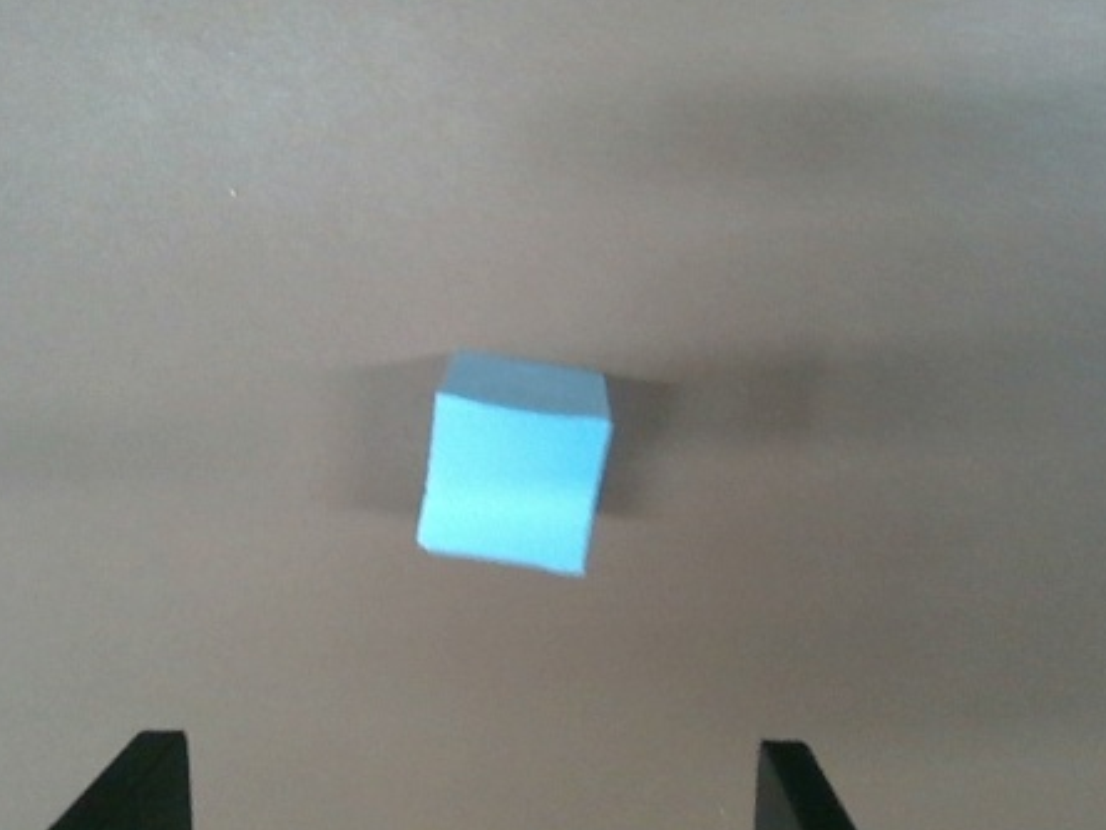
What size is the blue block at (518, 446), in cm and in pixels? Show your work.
Physical span ≈ 7.8 cm
Edges: (501, 559), (532, 362)
Span in the image = sqrt((532 - 501)^2 + (559 - 362)^2) = 199 px
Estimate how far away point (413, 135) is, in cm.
35.5
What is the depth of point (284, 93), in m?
0.351
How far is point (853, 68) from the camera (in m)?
0.345
